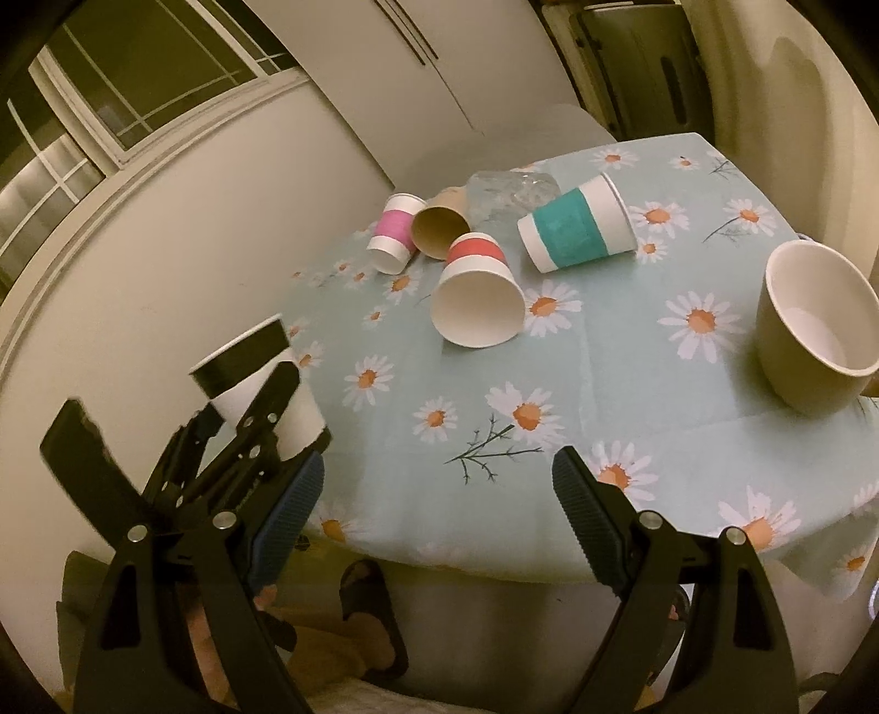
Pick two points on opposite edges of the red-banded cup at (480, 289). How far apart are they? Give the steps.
True size ~ 6.9 cm
Opposite edges: (430, 313), (512, 274)
Apparent size = sqrt((512 - 430)**2 + (313 - 274)**2) = 91 px
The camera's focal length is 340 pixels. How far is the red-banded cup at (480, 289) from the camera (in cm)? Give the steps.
Distance from the camera = focal length * true size / apparent size = 340 * 6.9 / 91 = 25.8 cm
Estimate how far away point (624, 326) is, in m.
0.220
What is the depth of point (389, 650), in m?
0.467
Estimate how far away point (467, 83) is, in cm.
103.9
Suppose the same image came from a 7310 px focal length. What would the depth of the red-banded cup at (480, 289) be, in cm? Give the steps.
Distance from the camera = focal length * true size / apparent size = 7310 * 6.9 / 91 = 554.3 cm
